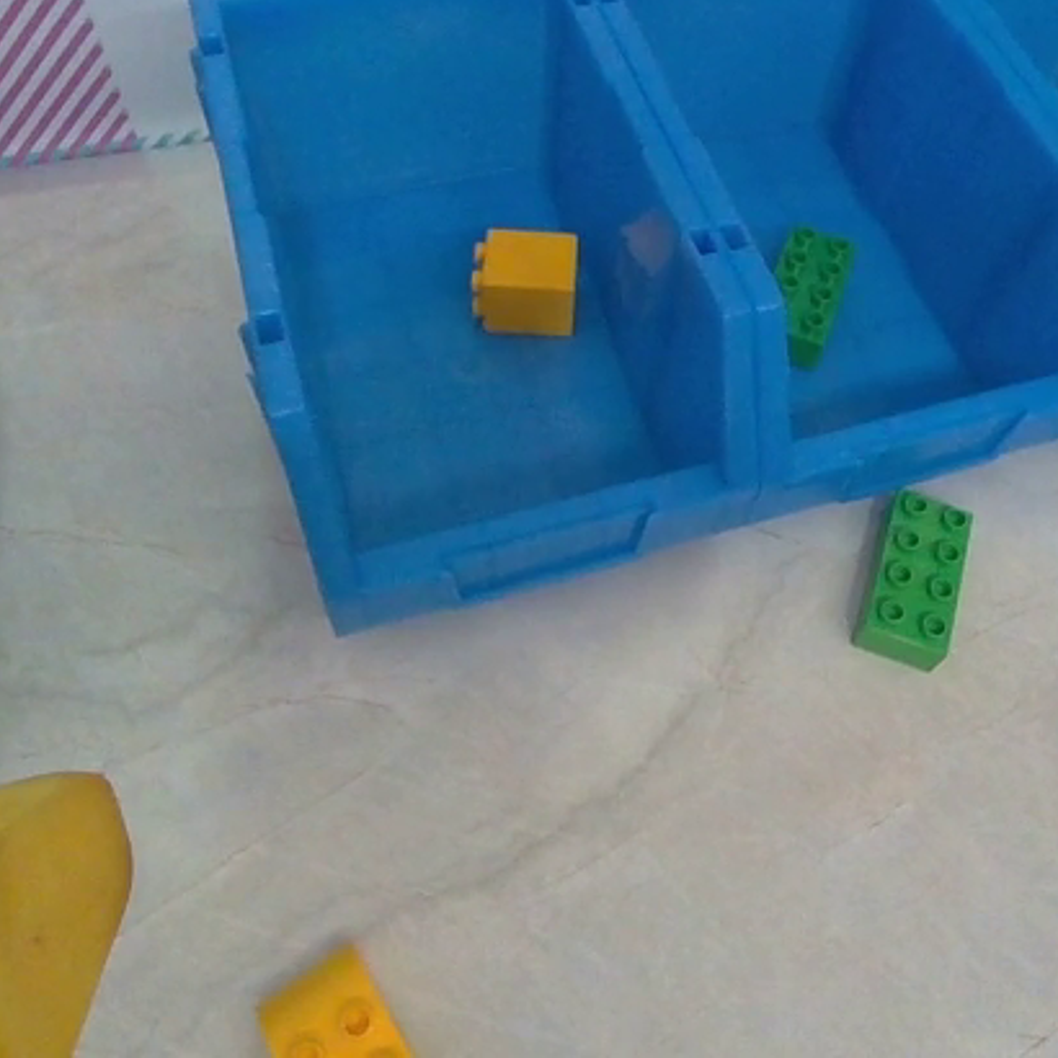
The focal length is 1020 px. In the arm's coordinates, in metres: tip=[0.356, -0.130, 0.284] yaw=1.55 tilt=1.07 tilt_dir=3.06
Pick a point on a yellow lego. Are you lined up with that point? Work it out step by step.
Yellow lego: at (525, 269)
Spot straight below the gripper: (531, 1046)
Gap right in the picture: about -0.017 m
Gap up in the picture: about 0.278 m
Picture right, in the arm's axes = (cos(yaw), sin(yaw)) = (cos(1.55), sin(1.55)) = (0.021, 1.000)
Picture up, in the arm's axes = (-sin(yaw), cos(yaw)) = (-1.000, 0.021)
Move = gap right * picture right + gap up * picture up = -0.017 * (0.021, 1.000) + 0.278 * (-1.000, 0.021) = (-0.278, -0.011) m
Target = tip + move = (0.356, -0.130) + (-0.278, -0.011) = (0.078, -0.141) m
Length of the move = sqrt((-0.278)^2 + (-0.011)^2) = 0.278 m
Lined up (within 0.02 m)? 0.278 >= 0.02, so no
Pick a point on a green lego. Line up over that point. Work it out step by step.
Green lego: at (909, 607)
Spot straight below the gripper: (531, 1046)
Gap right in the picture: about 0.134 m
Gap up in the picture: about 0.140 m
Picture right, in the arm's axes = (cos(yaw), sin(yaw)) = (cos(1.55), sin(1.55)) = (0.021, 1.000)
Picture up, in the arm's axes = (-sin(yaw), cos(yaw)) = (-1.000, 0.021)
Move = gap right * picture right + gap up * picture up = 0.134 * (0.021, 1.000) + 0.140 * (-1.000, 0.021) = (-0.137, 0.137) m
Target = tip + move = (0.356, -0.130) + (-0.137, 0.137) = (0.219, 0.007) m
Length of the move = sqrt((-0.137)^2 + 0.137^2) = 0.194 m
Lined up already (within 0.02 m)? 0.194 >= 0.02, so no
